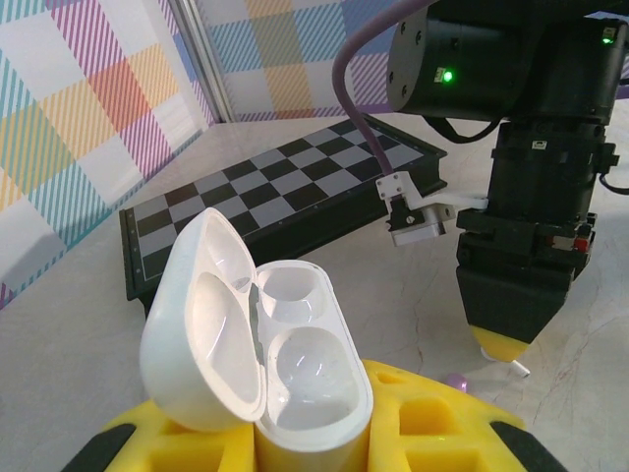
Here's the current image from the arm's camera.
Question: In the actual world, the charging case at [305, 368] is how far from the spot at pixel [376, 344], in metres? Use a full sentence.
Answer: As the crow flies, the charging case at [305, 368] to the spot at pixel [376, 344] is 0.241 metres.

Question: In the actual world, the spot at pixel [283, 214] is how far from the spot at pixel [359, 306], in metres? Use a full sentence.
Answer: As the crow flies, the spot at pixel [283, 214] to the spot at pixel [359, 306] is 0.124 metres.

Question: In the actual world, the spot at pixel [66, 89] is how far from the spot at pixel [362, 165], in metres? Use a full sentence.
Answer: As the crow flies, the spot at pixel [66, 89] to the spot at pixel [362, 165] is 0.432 metres.

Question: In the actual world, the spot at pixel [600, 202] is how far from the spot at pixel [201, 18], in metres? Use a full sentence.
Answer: As the crow flies, the spot at pixel [600, 202] to the spot at pixel [201, 18] is 0.714 metres.

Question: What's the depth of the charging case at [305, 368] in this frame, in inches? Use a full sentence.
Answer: The charging case at [305, 368] has a depth from the camera of 2.9 inches.

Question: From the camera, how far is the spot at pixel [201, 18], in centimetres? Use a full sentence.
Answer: Looking through the camera, the spot at pixel [201, 18] is about 72.7 centimetres away.

